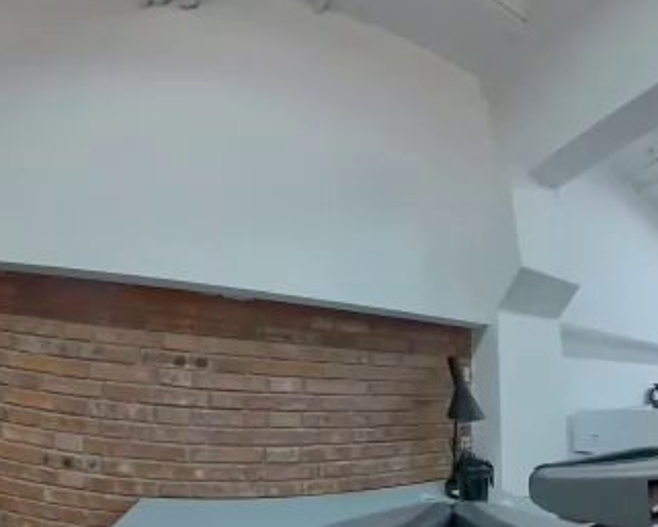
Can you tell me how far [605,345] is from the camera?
1.455 metres

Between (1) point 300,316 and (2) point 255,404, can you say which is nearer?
(2) point 255,404

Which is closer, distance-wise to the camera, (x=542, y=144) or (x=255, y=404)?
(x=255, y=404)

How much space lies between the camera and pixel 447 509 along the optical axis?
77 mm

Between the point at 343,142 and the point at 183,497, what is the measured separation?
56.47 inches

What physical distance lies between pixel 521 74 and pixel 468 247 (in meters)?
1.139

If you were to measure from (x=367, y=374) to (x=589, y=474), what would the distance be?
3.605 feet

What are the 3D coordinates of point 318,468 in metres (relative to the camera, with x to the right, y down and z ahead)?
(-0.081, 0.701, 0.969)

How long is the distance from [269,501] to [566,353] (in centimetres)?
172.0

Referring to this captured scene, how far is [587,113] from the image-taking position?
100.1 centimetres

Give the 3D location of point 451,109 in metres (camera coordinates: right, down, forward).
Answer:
(0.627, -0.907, 1.662)

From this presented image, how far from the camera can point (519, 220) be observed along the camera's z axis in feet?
3.781

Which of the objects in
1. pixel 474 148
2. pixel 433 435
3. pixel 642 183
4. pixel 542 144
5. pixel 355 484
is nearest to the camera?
pixel 355 484

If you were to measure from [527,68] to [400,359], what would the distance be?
173.3 centimetres

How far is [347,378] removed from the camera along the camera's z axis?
111.8cm

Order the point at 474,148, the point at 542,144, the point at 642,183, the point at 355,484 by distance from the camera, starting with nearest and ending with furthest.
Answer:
the point at 355,484
the point at 542,144
the point at 474,148
the point at 642,183

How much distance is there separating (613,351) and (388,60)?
2.414m

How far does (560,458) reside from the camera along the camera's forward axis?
910 millimetres

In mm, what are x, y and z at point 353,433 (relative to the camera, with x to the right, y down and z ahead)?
(57, 613, 1037)

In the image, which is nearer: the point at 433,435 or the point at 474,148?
the point at 433,435

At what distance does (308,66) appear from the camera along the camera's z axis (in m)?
1.506

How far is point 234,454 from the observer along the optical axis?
0.952m

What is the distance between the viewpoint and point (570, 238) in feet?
3.923
